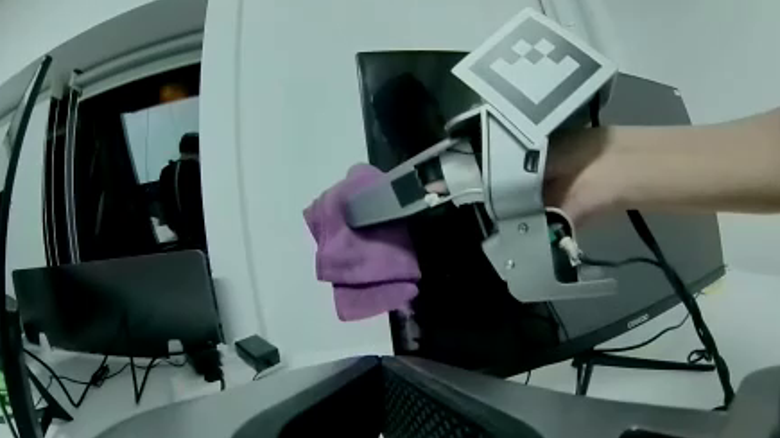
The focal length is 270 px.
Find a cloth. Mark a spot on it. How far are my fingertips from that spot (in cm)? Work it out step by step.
Where the fingertips would meet: pixel (405, 346), depth: about 11.0 cm
Cloth: pixel (363, 239), depth: about 20.3 cm
Forward = object depth - fingertip depth = 20.3 - 11.0 = 9.3 cm
Right of the fingertips: about -2.6 cm
Down from the fingertips: about -4.0 cm
Straight-line distance = sqrt(forward^2 + right^2 + down^2) = sqrt(9.3^2 + (-2.6)^2 + (-4.0)^2) = 10.5 cm
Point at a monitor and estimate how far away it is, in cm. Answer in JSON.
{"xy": [479, 304], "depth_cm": 25.0}
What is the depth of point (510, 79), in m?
0.12
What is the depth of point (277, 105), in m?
0.64
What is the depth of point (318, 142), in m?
0.65
